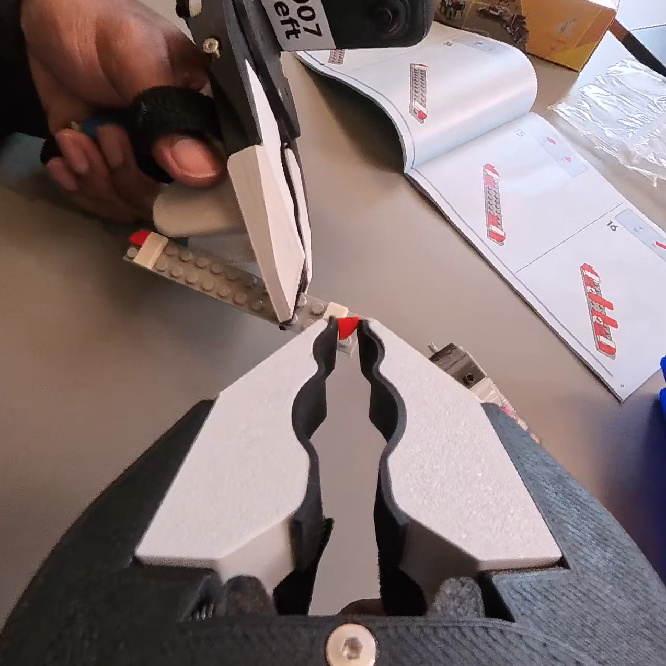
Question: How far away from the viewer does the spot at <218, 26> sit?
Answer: Around 6.5 inches

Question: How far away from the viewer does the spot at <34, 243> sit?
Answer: Around 9.7 inches

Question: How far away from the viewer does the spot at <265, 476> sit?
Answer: Around 3.0 inches

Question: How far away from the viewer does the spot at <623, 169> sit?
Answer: Around 12.4 inches

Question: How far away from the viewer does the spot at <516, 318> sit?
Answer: Around 9.7 inches

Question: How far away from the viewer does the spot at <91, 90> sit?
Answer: Around 7.8 inches

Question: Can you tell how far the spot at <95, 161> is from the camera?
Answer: Around 8.1 inches

